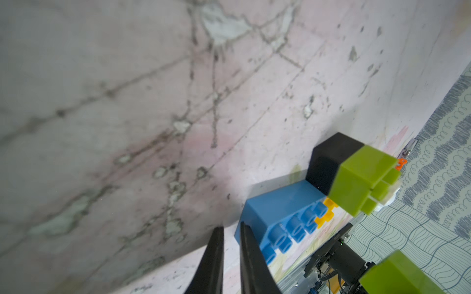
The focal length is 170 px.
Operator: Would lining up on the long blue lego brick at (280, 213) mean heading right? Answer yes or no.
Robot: Yes.
